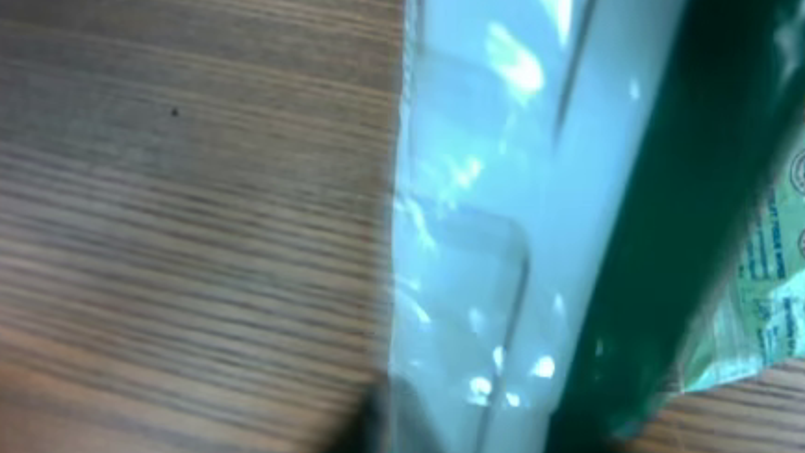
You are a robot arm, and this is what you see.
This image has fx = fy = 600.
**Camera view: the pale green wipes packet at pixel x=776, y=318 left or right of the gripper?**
right

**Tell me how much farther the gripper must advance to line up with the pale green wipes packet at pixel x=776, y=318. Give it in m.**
0.039 m

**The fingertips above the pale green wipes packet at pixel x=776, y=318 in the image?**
no

